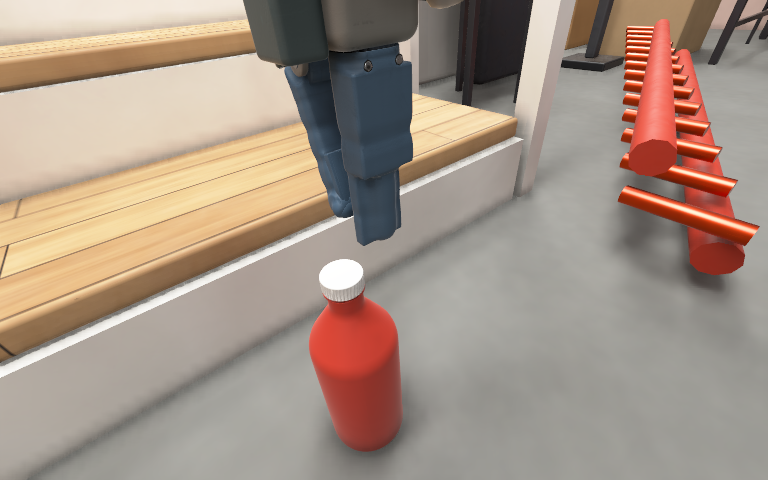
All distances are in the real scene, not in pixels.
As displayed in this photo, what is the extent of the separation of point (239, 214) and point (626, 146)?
4.177 ft

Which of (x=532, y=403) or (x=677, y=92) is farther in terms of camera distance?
(x=677, y=92)

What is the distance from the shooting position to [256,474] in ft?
1.41

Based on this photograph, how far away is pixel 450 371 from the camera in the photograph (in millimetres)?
527

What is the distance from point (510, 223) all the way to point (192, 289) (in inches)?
27.64

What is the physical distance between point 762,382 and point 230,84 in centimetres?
109.0

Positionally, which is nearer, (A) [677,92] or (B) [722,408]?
(B) [722,408]

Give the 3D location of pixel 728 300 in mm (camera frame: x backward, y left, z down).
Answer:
(-602, -625, 110)

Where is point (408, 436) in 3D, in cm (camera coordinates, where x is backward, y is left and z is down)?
(-45.5, -3.4, 26.9)

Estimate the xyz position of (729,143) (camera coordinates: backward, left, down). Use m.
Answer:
(-1.119, -1.165, -0.325)

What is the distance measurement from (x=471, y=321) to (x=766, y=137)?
136.6 cm

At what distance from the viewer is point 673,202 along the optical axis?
58.6 centimetres

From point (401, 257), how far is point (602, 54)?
2.58 meters

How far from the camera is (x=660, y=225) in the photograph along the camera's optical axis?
0.79 meters

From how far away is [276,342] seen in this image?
23.34 inches

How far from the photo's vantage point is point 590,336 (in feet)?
1.84

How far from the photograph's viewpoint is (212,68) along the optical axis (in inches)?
28.18

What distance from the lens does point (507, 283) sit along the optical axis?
0.67m

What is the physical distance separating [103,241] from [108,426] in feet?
0.88

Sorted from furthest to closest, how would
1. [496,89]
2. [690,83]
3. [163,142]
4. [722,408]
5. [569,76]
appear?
[569,76], [496,89], [690,83], [163,142], [722,408]

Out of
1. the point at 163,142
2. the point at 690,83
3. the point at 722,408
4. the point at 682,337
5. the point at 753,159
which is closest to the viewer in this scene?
the point at 722,408

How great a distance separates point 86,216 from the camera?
21.79 inches

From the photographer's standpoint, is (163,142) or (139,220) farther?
(163,142)
